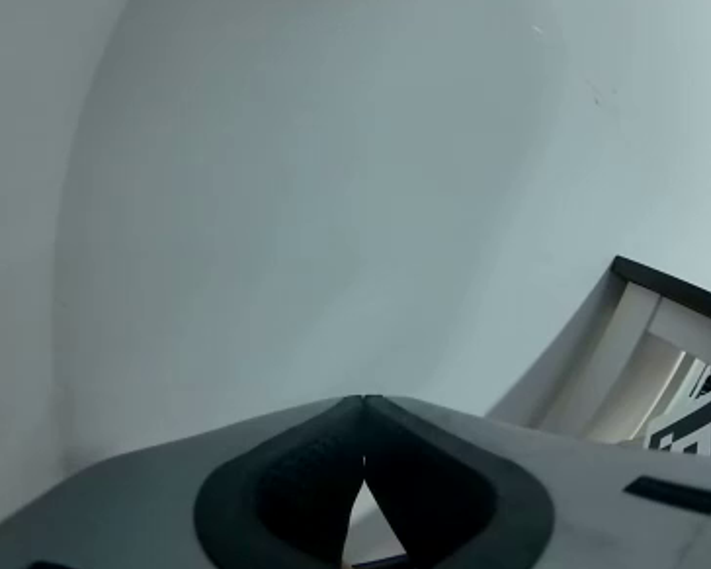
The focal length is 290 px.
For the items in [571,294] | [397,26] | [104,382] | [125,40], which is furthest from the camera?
[571,294]

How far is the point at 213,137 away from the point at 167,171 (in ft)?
0.117

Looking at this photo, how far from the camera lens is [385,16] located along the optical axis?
153mm

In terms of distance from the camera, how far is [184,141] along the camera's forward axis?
0.498ft

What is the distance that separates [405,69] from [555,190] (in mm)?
196

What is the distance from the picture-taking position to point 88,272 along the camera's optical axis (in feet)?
0.526

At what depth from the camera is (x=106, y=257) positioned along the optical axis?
0.528 ft

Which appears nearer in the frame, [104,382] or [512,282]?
[104,382]

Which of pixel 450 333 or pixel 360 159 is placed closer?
pixel 360 159

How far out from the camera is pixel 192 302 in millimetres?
190

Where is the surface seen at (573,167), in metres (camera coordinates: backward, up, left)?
(-0.252, 0.119, -0.229)

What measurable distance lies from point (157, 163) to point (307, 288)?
13.0 cm

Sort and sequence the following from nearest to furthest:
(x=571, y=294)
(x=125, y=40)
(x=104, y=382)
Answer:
1. (x=125, y=40)
2. (x=104, y=382)
3. (x=571, y=294)

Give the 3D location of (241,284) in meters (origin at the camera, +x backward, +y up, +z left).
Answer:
(-0.196, -0.001, 0.079)

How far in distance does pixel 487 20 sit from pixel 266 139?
0.202 m

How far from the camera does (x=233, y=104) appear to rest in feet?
0.499

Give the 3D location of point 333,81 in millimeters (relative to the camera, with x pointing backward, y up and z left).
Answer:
(-163, 130, 15)

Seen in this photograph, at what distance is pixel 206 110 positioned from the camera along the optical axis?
14.9 centimetres

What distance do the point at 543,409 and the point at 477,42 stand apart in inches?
19.82

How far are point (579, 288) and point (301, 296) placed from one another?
0.345 meters

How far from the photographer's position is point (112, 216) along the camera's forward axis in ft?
0.504

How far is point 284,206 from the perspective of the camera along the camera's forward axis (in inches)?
7.30
